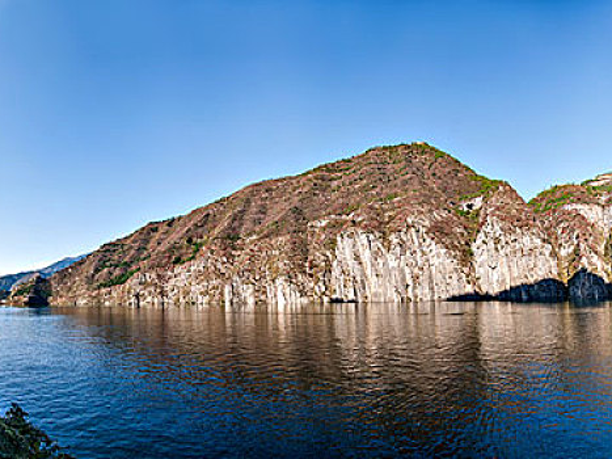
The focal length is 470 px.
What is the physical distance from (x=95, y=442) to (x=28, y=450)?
17.7ft

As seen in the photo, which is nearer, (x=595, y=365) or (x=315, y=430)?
(x=315, y=430)

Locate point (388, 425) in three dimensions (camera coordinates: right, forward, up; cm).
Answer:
(376, 2185, -897)

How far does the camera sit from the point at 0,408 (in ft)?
83.0

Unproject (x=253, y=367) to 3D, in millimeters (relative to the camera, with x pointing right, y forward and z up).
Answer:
(-4085, 36495, -10652)

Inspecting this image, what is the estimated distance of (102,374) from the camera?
35.5 metres

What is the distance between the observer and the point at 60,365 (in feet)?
132

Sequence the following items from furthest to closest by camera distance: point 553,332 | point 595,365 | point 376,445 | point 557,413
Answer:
point 553,332 → point 595,365 → point 557,413 → point 376,445

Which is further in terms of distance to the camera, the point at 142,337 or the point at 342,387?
the point at 142,337

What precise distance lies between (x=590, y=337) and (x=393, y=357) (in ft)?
78.7

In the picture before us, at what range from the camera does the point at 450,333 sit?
183 ft

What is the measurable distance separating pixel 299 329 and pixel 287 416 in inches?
1667

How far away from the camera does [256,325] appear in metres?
73.1

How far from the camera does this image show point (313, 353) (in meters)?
43.3

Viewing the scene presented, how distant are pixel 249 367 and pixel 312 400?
37.3 feet

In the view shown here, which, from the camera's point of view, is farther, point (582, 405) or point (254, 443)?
point (582, 405)

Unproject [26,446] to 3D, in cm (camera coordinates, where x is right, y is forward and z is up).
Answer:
(-913, 1524, -708)

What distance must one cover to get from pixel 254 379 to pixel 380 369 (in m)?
9.50

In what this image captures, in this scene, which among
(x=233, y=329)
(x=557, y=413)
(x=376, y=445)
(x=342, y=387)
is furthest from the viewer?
(x=233, y=329)

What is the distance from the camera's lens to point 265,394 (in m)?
28.0

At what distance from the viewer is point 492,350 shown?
140 feet

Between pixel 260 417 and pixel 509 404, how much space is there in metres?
13.1

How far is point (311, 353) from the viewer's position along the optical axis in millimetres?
43253
